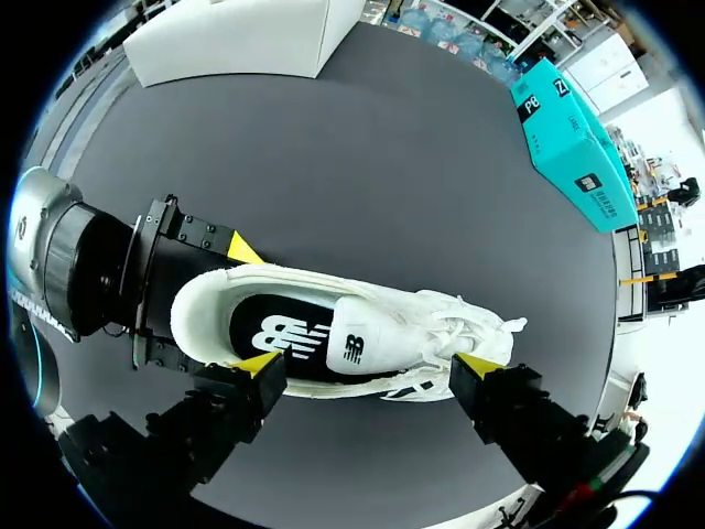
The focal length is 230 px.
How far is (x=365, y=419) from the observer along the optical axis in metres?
0.207

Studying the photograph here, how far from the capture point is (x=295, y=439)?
0.186 meters

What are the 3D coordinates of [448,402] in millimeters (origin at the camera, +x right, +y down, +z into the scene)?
(95, 157, 233)

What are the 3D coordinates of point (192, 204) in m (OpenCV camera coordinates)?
(-0.187, -0.071, 0.185)

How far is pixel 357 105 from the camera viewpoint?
24.7cm

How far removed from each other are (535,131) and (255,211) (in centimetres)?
51.5

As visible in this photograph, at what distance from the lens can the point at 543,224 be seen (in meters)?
0.317

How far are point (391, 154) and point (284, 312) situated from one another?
0.209 metres

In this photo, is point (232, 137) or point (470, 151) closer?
point (232, 137)

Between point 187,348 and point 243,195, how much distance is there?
167mm

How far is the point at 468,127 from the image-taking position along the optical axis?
0.294 meters

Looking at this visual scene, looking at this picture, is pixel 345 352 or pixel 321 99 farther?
pixel 321 99

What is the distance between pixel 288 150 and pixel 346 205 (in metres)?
0.093

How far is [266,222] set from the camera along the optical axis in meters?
0.205

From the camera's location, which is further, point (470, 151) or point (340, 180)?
point (470, 151)

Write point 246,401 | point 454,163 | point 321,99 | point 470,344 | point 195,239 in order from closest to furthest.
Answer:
point 246,401
point 195,239
point 470,344
point 321,99
point 454,163

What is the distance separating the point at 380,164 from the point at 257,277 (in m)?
0.191

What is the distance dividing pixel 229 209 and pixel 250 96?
172 mm

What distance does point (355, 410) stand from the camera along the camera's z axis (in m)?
0.206

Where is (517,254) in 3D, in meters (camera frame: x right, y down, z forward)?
(0.215, -0.025, 0.286)

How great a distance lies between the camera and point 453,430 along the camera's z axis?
0.759 ft

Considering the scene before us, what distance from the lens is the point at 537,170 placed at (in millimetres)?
332

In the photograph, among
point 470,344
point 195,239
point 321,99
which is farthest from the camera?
point 321,99
